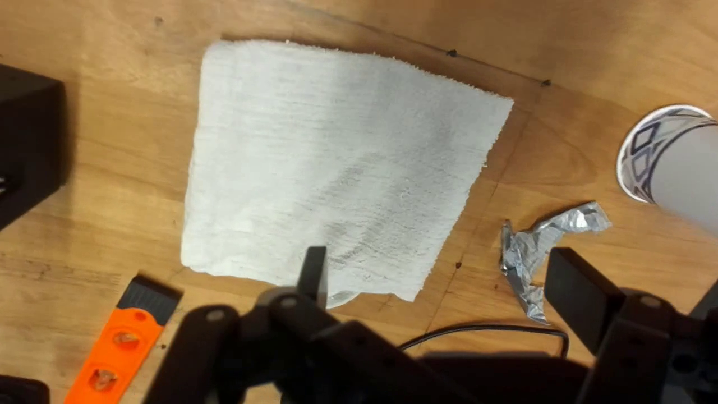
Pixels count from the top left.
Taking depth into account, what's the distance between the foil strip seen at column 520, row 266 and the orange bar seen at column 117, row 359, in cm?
34.9 centimetres
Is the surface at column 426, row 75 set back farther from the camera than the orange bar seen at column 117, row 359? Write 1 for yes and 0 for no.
0
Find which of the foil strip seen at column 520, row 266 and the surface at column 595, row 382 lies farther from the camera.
the foil strip seen at column 520, row 266
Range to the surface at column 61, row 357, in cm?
37.0 centimetres
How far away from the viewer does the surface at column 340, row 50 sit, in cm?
26.1 centimetres
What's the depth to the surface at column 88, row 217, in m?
0.307 metres
